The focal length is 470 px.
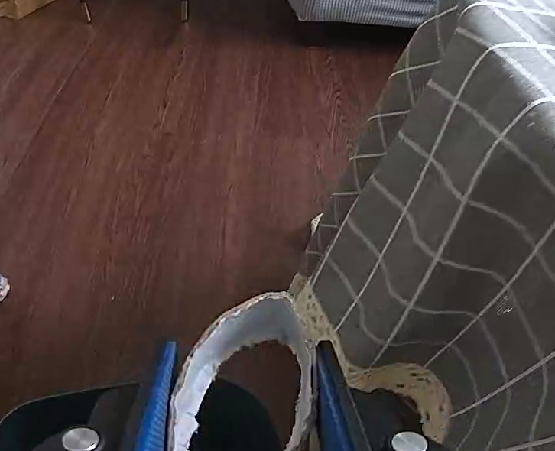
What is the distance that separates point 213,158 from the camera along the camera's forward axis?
2.846ft

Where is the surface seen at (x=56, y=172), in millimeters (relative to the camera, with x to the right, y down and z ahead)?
(-419, -103, 824)

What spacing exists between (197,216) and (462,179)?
2.050 ft

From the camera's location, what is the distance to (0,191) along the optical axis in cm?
78.5

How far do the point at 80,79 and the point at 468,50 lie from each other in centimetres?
102.8

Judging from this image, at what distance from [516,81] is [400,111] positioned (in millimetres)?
181

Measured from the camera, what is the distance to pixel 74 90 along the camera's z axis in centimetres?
99.1

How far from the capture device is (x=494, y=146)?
6.89 inches

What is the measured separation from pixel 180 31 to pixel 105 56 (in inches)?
8.59

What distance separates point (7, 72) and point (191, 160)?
25.09 inches

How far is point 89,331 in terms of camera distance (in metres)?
0.632

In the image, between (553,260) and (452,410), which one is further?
(452,410)

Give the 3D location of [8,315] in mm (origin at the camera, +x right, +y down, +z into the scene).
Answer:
(-413, 139, 631)

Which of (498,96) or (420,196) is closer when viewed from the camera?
(498,96)

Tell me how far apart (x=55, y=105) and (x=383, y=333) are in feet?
3.141

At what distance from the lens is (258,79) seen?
3.427 feet

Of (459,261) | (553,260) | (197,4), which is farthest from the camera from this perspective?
(197,4)

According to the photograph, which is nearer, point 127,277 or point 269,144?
point 127,277

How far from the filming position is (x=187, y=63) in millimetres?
1073

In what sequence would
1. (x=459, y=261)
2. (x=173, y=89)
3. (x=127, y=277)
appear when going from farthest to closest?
(x=173, y=89) → (x=127, y=277) → (x=459, y=261)

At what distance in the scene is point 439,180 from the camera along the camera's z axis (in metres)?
0.211

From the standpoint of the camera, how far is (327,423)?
94 millimetres

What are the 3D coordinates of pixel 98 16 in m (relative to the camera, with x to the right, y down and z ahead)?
(-0.522, -0.629, 1.233)
